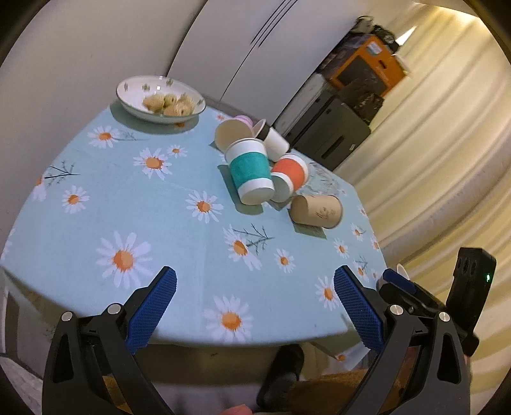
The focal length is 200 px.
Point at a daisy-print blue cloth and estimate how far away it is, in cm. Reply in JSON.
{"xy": [135, 198], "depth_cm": 21.6}
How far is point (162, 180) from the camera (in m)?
0.254
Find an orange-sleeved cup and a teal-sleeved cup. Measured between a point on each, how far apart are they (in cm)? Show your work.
Orange-sleeved cup: pixel (290, 172), depth ≈ 34.5 cm
Teal-sleeved cup: pixel (245, 156), depth ≈ 29.7 cm
Offset across the image ≈ 7.8 cm
Depth offset = 34.5 - 29.7 = 4.8 cm
Total distance = √(offset across the image² + depth offset²) = √(7.8² + 4.8²) = 9.2 cm
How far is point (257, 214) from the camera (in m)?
0.321
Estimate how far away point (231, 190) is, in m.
0.321
